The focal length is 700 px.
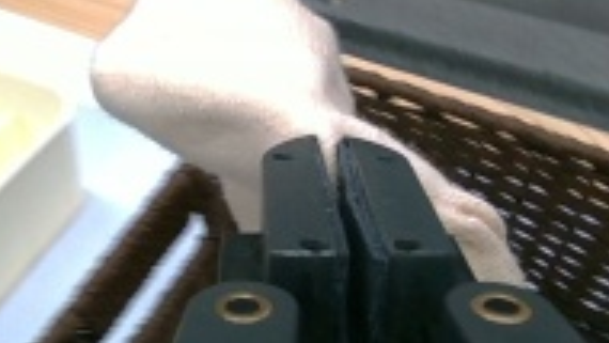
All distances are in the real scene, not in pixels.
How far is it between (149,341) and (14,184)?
120 mm

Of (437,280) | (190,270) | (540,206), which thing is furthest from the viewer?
(540,206)

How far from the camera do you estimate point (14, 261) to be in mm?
377

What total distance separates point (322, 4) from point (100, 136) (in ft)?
4.122

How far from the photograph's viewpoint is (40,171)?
0.368 m

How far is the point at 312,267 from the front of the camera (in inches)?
3.05

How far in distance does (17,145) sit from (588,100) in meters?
1.275

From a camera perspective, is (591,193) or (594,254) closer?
(591,193)

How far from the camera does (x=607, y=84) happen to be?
147.7 centimetres

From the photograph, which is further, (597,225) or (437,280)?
(597,225)

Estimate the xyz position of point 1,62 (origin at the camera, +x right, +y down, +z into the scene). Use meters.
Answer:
(-0.241, -0.087, 0.538)

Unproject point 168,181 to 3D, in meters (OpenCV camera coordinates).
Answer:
(-0.056, 0.004, 0.286)

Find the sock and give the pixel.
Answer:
[232, 72]

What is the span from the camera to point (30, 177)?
0.361 meters

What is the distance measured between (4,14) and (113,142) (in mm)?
203

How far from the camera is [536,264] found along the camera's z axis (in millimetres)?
372

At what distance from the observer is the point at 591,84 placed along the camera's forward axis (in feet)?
4.844

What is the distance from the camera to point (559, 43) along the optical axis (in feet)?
5.147
